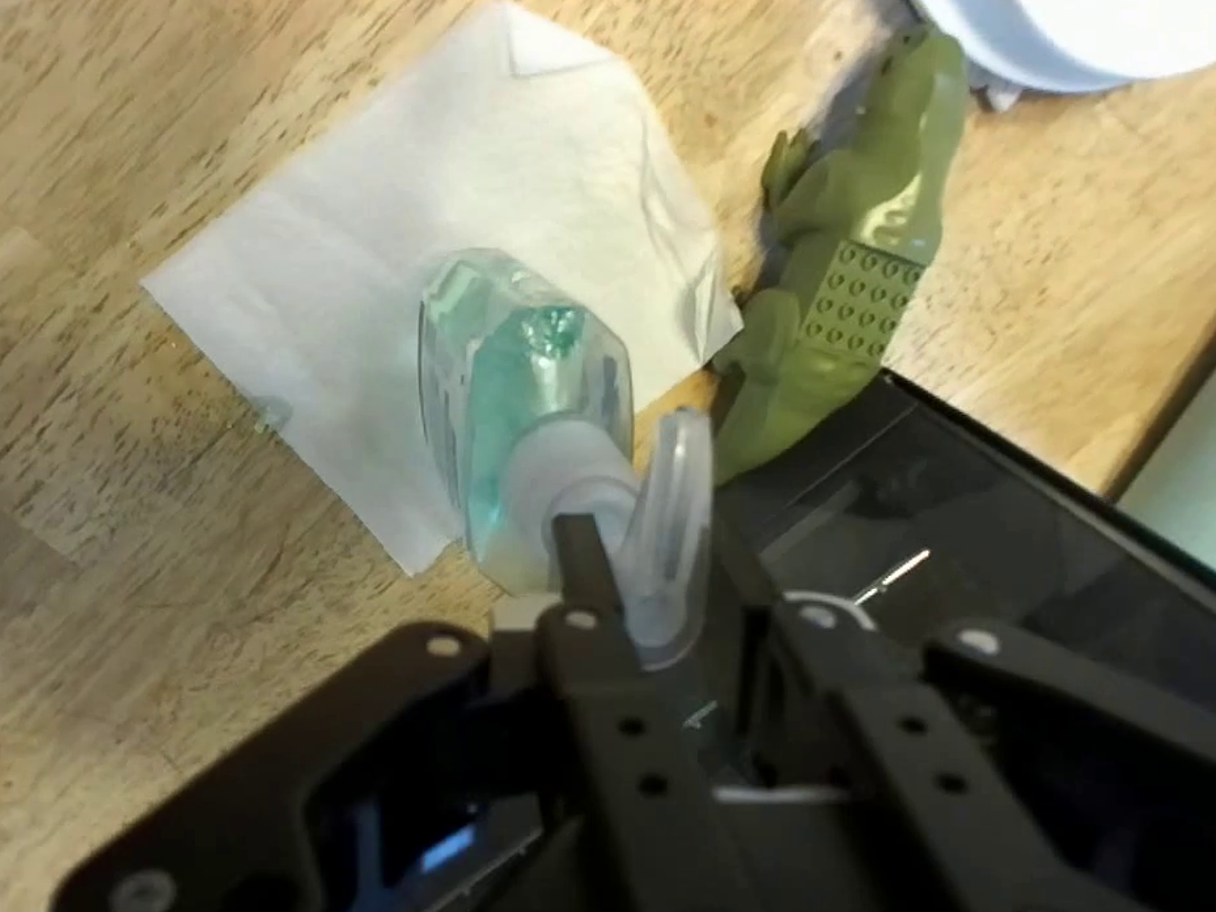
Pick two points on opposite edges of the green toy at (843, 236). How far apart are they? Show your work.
Physical size ≈ 12.9 cm
Edge pixels: (787, 450), (893, 47)
Size in the image = √((893 − 787)² + (450 − 47)²) = 417 px
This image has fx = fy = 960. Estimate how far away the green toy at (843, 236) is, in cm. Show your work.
Depth = focal length × physical size / size in the image = 960 × 12.9 / 417 = 29.7 cm
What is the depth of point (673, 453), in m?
0.16
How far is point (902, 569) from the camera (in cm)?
29.9
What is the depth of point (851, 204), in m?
0.29
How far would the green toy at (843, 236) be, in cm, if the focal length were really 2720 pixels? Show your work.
Depth = focal length × physical size / size in the image = 2720 × 12.9 / 417 = 84.1 cm
